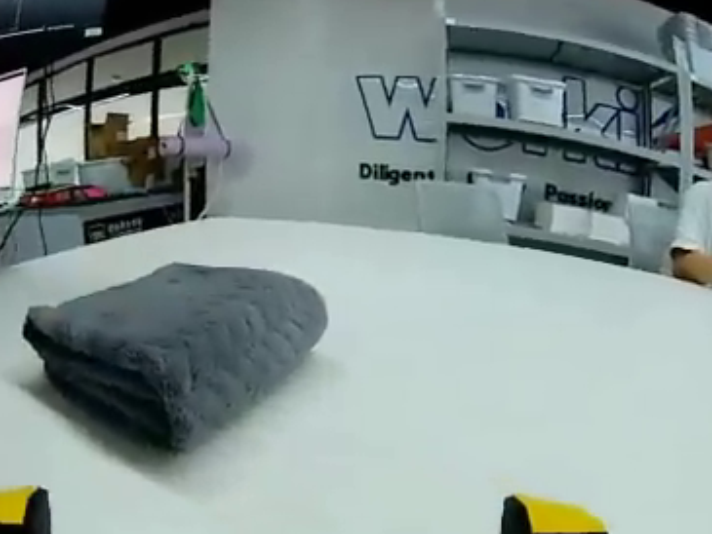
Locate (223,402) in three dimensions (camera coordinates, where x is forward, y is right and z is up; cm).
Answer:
(21.6, -7.4, -7.7)

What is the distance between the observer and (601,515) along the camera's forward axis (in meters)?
0.170

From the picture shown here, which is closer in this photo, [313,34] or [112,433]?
[112,433]

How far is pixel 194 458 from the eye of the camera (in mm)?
201

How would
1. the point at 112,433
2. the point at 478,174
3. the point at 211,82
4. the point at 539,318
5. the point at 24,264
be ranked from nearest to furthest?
the point at 112,433, the point at 539,318, the point at 24,264, the point at 478,174, the point at 211,82

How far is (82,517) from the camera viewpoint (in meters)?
0.139

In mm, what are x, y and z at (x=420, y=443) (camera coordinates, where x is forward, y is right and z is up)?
(240, 44, -109)

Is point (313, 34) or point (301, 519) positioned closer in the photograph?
point (301, 519)

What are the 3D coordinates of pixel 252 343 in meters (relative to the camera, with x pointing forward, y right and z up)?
(0.255, -0.066, -0.050)

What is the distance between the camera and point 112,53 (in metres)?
3.394

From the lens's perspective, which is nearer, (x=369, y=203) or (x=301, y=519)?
(x=301, y=519)

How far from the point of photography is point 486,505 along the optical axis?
0.610 feet

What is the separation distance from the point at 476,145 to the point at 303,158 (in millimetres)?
1138

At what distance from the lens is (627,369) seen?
355 millimetres

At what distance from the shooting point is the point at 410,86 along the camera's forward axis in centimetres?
248.8

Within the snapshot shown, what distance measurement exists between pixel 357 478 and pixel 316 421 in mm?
59

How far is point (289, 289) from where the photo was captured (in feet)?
1.030

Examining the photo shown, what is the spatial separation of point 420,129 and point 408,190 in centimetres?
40.3

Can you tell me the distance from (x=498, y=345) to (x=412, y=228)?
7.503 feet

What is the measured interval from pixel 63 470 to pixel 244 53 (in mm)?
3000

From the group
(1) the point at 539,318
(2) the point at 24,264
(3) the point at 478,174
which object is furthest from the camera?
(3) the point at 478,174

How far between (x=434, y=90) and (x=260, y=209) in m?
1.436

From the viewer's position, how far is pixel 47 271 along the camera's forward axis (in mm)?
552
